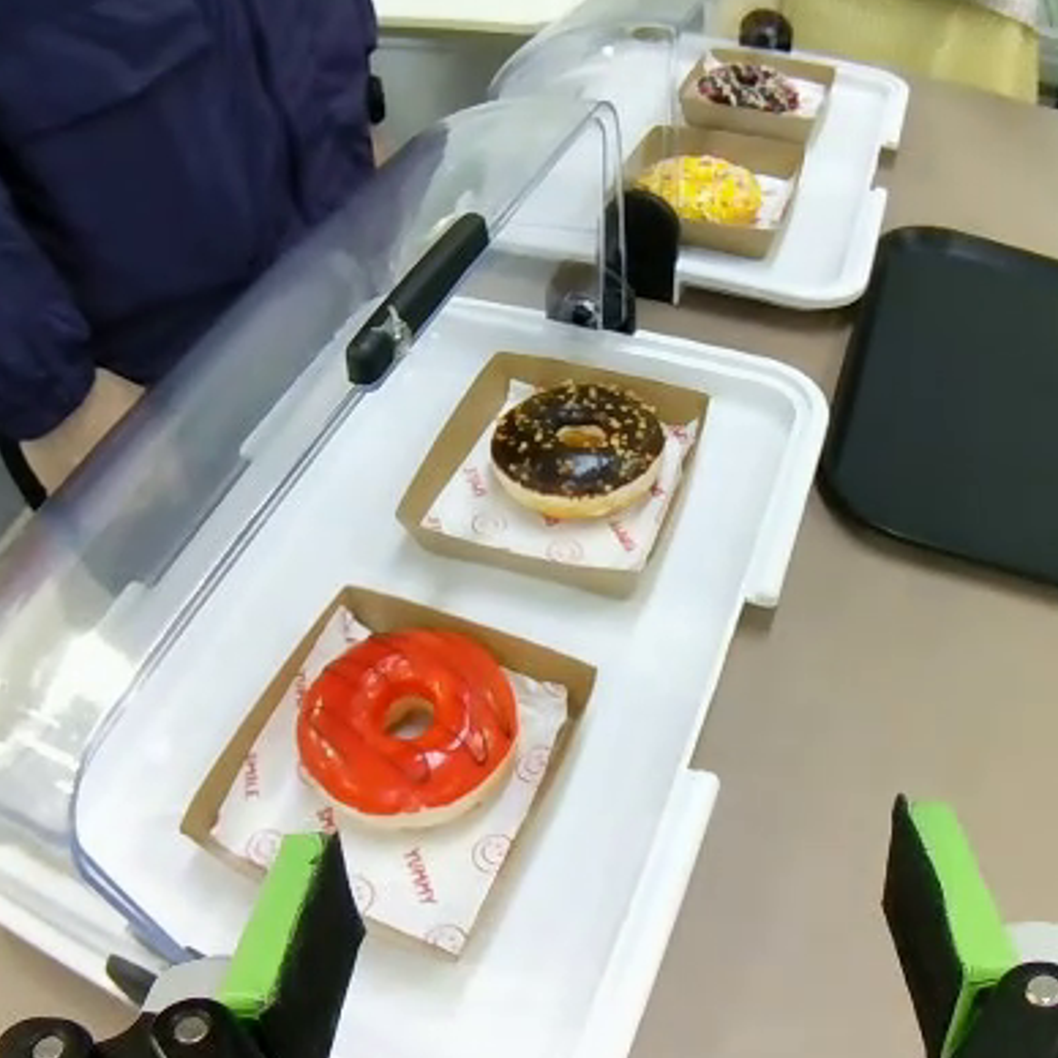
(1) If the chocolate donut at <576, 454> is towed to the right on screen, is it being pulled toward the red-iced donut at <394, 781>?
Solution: no
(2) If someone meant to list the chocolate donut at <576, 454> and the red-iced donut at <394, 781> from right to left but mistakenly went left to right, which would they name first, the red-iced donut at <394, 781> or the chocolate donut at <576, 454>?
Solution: the red-iced donut
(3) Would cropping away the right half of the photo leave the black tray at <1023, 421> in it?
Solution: no
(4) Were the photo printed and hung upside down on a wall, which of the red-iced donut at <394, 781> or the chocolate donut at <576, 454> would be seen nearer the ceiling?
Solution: the red-iced donut
